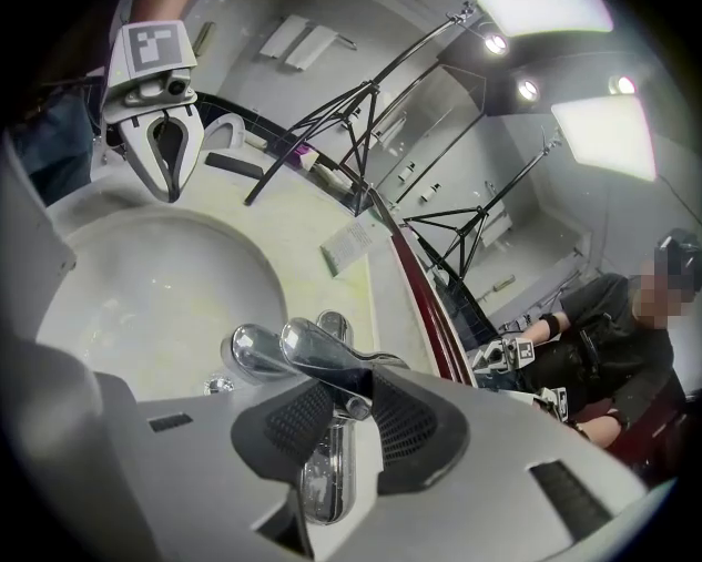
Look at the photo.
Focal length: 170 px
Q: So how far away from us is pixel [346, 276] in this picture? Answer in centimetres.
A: 37.3 cm
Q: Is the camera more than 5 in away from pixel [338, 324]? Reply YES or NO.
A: YES
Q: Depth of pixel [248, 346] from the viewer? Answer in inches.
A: 3.2 in
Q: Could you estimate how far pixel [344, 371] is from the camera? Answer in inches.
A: 3.9 in
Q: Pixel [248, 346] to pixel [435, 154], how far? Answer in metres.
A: 1.495 m
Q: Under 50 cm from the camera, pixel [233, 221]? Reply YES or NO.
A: YES
